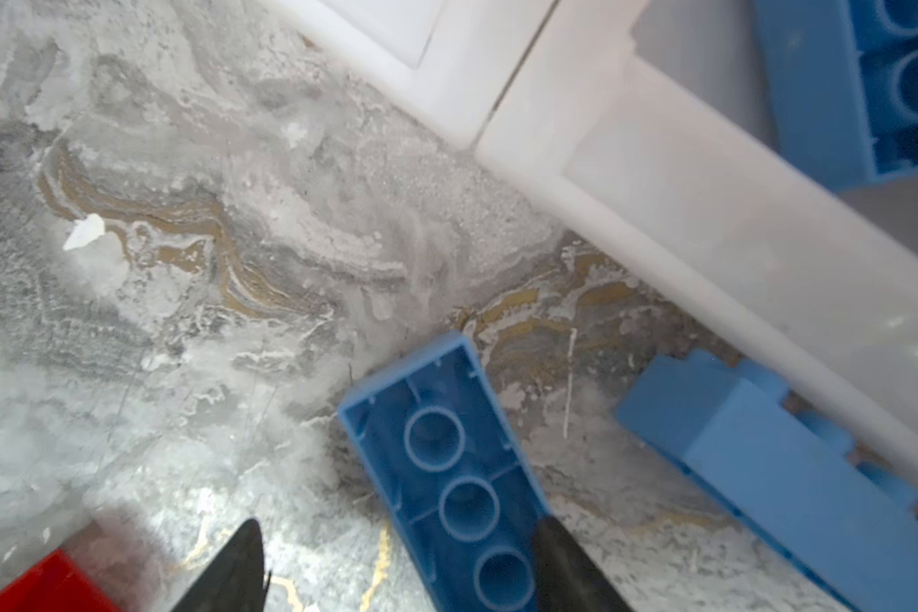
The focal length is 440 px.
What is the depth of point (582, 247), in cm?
11.6
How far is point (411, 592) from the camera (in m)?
0.119
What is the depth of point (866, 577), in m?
0.083
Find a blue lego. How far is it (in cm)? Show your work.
Pixel: (892, 560)
Edge pixels: (776, 550), (849, 461)
Size in pixels = √((849 − 776)² + (550 − 461)²) = 115 px
Physical size ≈ 2.1 cm
Distance from the camera = focal length × physical size ÷ size in pixels = 440 × 2.1 ÷ 115 = 8.0 cm
